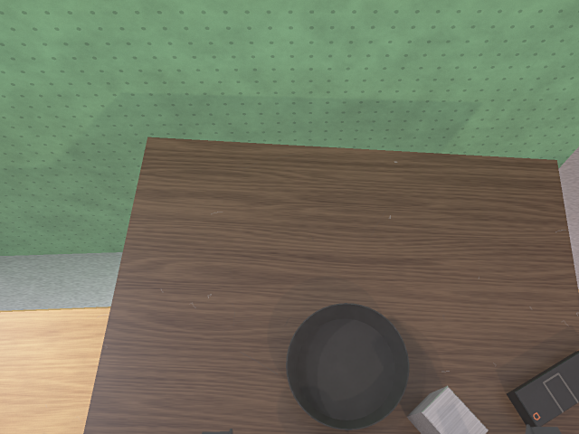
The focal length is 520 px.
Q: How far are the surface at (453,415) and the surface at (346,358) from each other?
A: 0.12 m.
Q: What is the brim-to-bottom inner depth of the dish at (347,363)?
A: 0.03 m.
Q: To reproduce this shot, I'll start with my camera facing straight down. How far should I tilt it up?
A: 24 deg.
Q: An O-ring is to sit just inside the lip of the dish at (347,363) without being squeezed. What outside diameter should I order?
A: 0.11 m.
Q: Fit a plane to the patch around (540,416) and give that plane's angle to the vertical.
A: 90 deg.
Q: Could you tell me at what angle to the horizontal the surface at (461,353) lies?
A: 0 deg.
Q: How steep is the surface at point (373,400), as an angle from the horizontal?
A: 0 deg.
